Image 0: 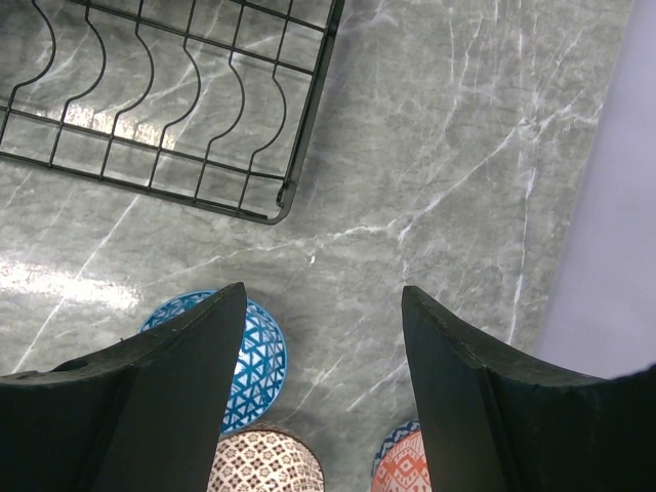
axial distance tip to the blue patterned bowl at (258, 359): 6.1 cm
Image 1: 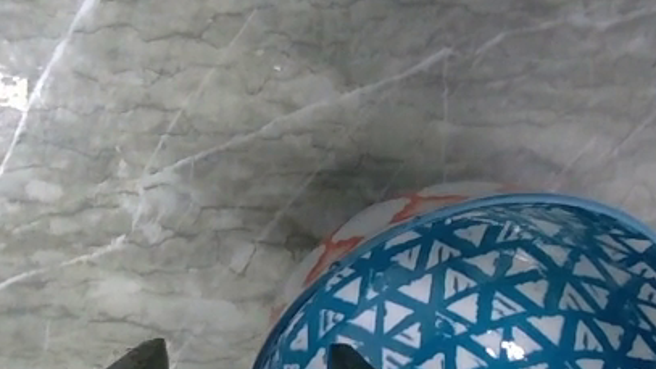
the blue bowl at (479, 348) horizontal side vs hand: right
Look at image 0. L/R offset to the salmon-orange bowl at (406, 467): right: 6.9 cm
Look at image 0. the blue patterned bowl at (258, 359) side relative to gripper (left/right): left
